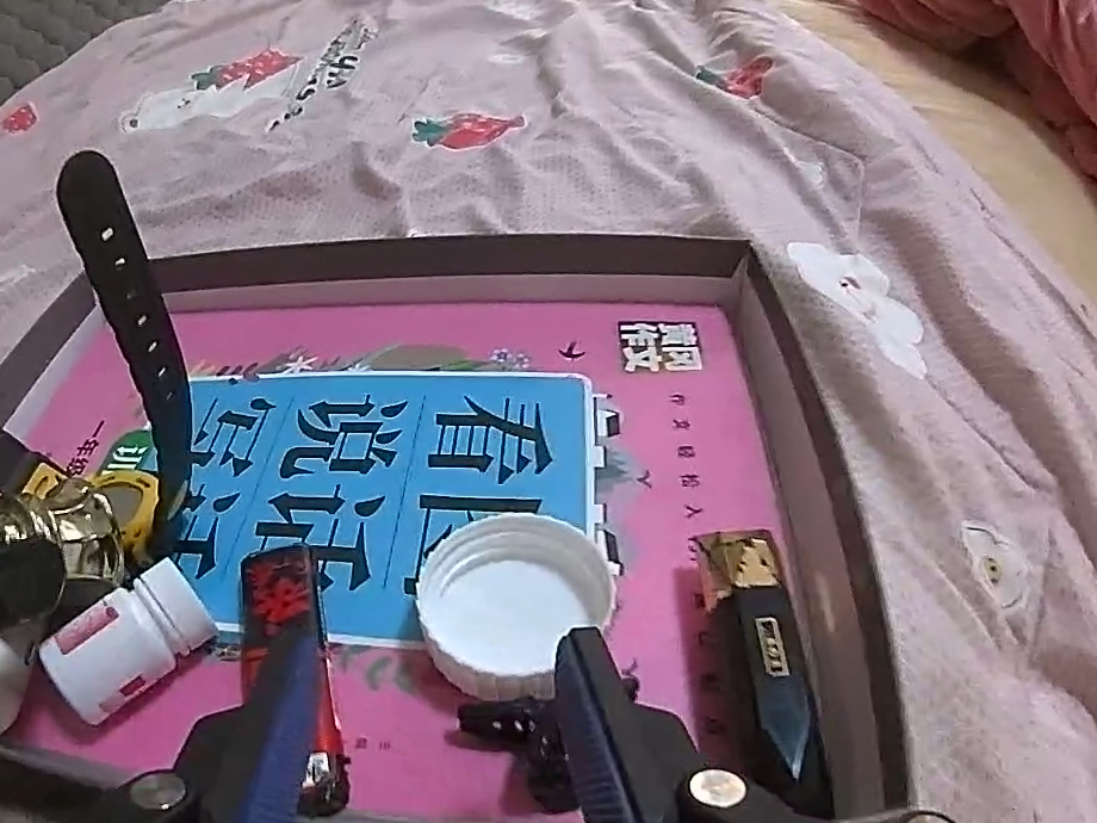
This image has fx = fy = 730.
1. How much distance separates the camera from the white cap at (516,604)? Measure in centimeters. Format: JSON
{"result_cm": 18.8}
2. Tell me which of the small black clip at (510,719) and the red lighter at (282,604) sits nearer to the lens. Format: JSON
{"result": "small black clip"}
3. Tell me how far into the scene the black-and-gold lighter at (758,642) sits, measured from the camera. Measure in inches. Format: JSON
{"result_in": 6.1}
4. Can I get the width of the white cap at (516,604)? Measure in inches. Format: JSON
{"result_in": 2.0}
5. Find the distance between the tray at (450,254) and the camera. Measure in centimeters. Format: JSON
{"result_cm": 29.3}
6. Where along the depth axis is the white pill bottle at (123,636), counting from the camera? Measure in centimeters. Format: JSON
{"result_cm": 17.4}
